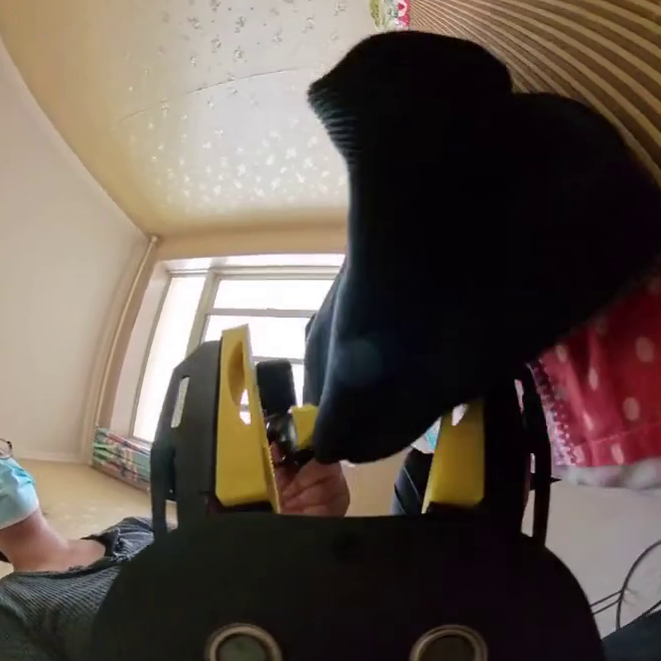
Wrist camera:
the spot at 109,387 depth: 6.6 feet.
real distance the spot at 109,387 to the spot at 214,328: 3.7 feet.
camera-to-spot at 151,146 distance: 5.0 feet.
